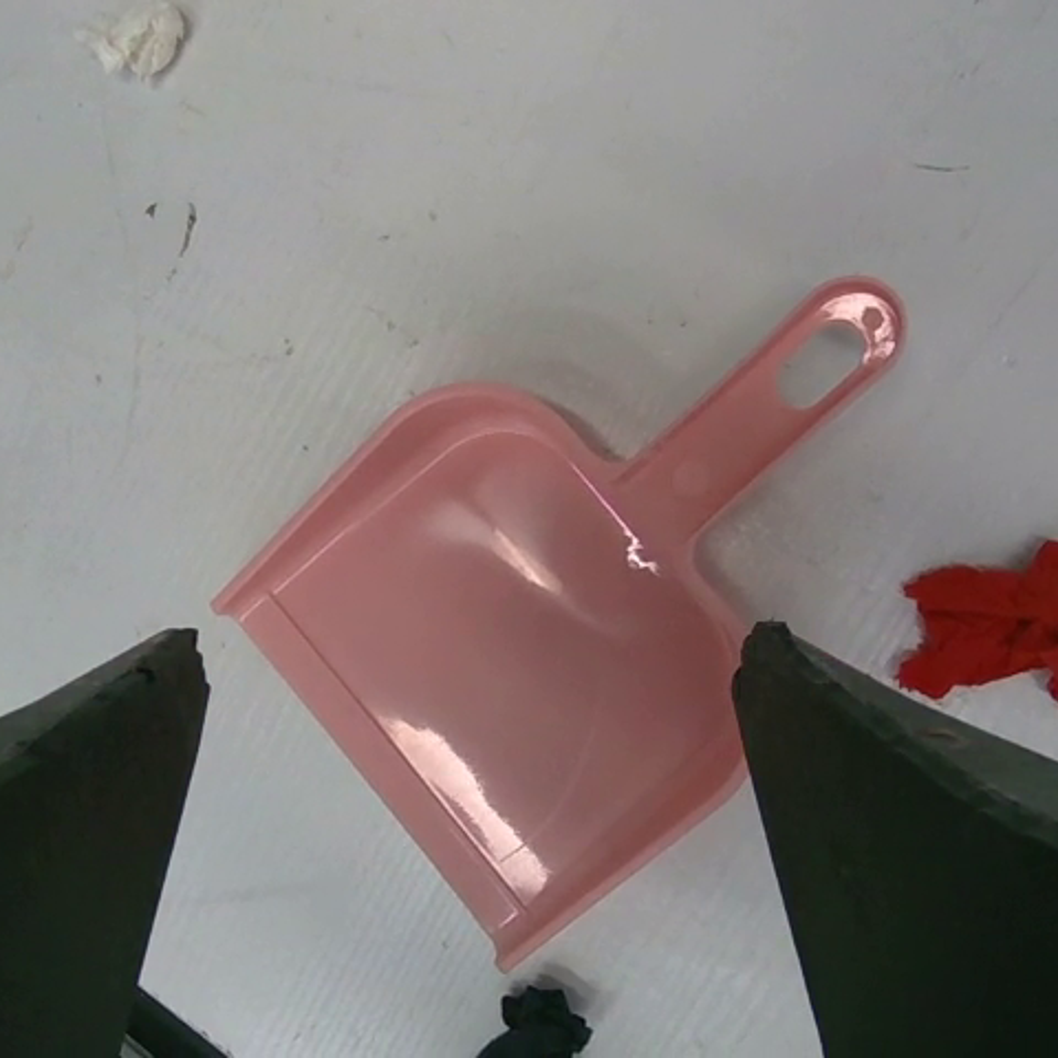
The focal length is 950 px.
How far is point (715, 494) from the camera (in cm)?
24.0
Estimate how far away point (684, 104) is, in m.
0.277
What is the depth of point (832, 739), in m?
0.108
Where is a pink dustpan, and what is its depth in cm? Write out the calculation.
Location: (479, 607)
Endpoints: (357, 768), (900, 336)
Span in the image = √((900 - 357)² + (768 - 336)²) = 694 px
Actual span ≈ 19.8 cm
Distance from the camera = focal length · actual span / span in the image = 950 · 19.8 / 694 = 27.1 cm
